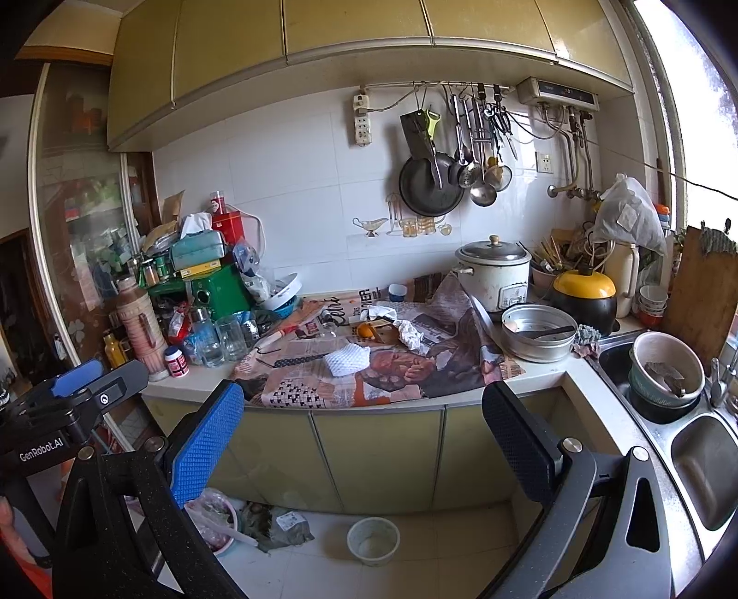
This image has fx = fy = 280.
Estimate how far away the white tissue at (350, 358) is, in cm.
67.2
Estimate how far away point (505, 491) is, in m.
0.802
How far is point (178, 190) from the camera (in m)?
0.978
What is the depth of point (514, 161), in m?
0.792
